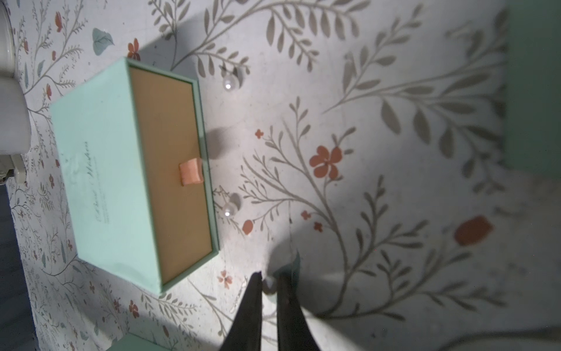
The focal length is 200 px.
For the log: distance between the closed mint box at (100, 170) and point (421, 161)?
0.137m
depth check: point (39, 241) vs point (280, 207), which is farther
point (39, 241)
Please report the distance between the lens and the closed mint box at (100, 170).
0.096m
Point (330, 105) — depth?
0.074m
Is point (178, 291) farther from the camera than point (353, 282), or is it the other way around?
point (178, 291)
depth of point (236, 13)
0.089m
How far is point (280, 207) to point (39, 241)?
0.458m
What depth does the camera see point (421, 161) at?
0.063m
